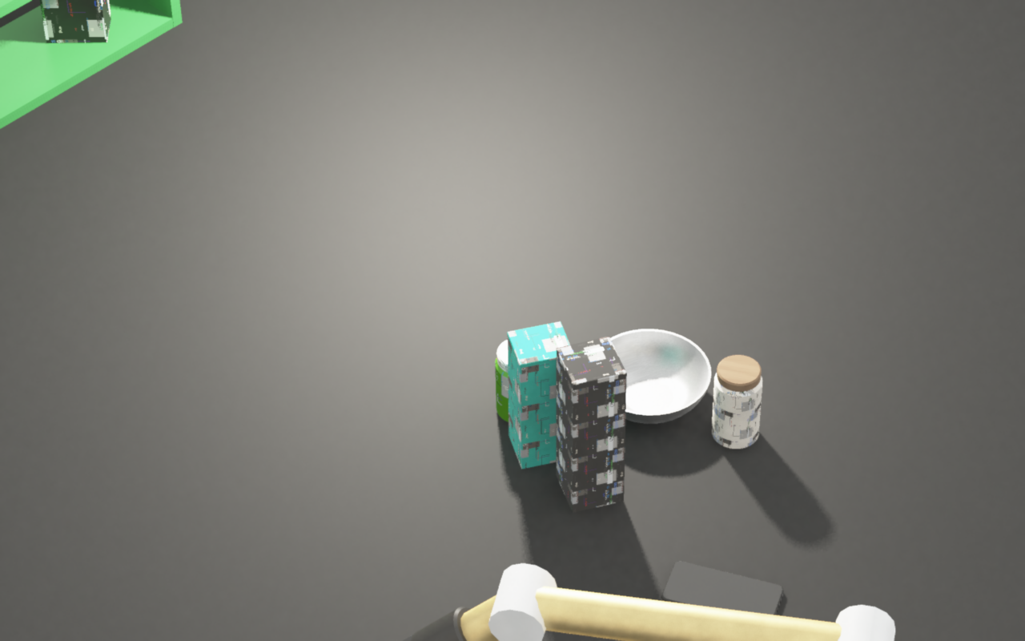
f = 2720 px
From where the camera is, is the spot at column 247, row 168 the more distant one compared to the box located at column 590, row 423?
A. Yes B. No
A

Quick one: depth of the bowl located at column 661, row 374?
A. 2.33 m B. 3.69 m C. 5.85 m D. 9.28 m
B

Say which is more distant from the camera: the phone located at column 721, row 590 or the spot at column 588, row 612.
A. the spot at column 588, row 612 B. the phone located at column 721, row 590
B

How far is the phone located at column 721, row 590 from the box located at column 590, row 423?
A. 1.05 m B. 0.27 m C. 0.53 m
B

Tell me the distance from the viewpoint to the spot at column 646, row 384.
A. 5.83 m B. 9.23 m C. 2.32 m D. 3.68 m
D

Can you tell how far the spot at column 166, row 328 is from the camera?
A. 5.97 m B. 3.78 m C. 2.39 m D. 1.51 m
B

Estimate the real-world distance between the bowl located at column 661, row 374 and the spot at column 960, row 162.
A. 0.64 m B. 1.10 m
A

